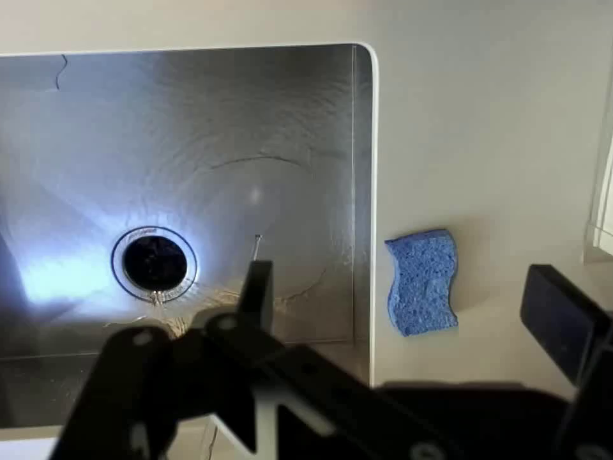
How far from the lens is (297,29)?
39.7cm

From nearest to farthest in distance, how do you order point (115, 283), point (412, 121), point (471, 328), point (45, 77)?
1. point (412, 121)
2. point (471, 328)
3. point (45, 77)
4. point (115, 283)

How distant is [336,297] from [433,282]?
0.225 metres

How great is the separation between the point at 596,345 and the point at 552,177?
1.281 feet

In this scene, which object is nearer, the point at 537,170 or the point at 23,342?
the point at 537,170

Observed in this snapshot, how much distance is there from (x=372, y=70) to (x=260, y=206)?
0.875 feet

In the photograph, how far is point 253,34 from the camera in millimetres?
396

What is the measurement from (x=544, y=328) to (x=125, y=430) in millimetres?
125

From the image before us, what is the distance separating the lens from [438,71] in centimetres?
42.3

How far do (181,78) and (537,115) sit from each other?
0.402 metres

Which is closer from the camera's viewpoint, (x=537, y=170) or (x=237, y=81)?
(x=537, y=170)

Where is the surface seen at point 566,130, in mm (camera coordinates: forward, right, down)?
(449, 249, -95)

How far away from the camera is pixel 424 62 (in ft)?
1.375

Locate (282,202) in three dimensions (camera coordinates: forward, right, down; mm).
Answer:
(633, -32, -37)

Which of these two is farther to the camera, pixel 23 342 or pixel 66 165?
pixel 23 342

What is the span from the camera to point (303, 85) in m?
0.581

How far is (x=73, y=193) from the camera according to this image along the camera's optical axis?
2.028ft

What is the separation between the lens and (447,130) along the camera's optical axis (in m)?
0.443

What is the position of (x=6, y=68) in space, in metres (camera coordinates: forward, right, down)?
(0.566, -0.360, -0.195)

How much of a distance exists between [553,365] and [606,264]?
13.2 centimetres

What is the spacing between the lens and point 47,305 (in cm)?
67.3

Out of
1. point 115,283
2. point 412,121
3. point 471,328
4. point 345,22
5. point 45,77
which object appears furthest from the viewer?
point 115,283

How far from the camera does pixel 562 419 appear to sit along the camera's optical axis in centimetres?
7.8
